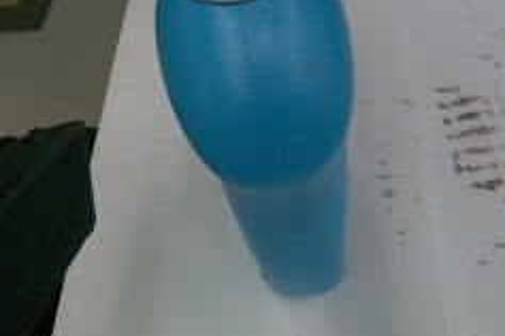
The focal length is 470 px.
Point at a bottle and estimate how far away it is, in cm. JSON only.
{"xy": [250, 18], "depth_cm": 10.7}
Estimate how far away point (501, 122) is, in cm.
27.2
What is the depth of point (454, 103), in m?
0.284
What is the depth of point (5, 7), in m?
1.423
